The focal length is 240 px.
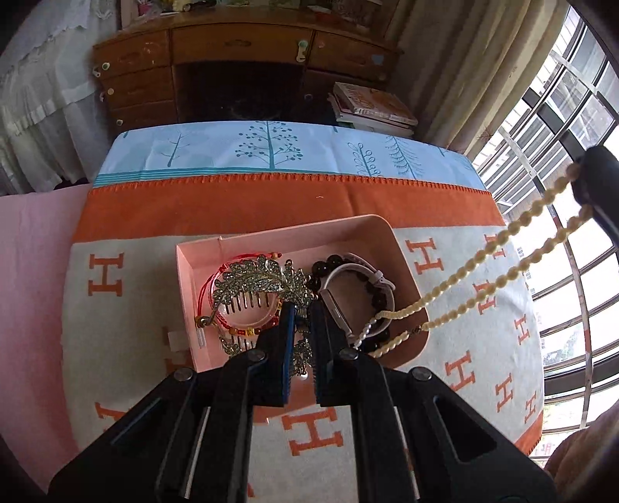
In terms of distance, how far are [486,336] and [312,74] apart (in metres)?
0.913

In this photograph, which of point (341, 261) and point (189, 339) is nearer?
point (189, 339)

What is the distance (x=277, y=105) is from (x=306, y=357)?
37.56 inches

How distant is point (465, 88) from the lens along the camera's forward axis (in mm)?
416

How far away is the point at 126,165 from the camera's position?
23.0cm

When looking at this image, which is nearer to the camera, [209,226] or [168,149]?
[209,226]

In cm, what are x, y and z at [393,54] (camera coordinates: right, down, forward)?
(33.5, -70.3, 63.2)

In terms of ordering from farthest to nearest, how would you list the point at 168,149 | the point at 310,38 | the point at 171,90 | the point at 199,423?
the point at 171,90
the point at 310,38
the point at 168,149
the point at 199,423

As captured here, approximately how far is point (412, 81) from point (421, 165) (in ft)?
1.952

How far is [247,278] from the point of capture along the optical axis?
0.139 metres

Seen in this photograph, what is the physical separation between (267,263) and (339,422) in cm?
14.9

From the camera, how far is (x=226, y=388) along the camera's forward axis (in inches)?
2.45

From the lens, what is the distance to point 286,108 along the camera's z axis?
86.6 centimetres

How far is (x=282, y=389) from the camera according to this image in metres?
0.068

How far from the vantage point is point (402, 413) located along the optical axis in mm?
61

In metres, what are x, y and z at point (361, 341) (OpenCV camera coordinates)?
(0.047, 0.079, 0.175)

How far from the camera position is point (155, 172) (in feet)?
0.768

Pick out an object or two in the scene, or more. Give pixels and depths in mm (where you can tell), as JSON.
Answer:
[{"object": "hair comb", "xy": [298, 290], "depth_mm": 138}, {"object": "cream bead necklace", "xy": [501, 281]}, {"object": "pink tray", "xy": [294, 232], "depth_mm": 188}]
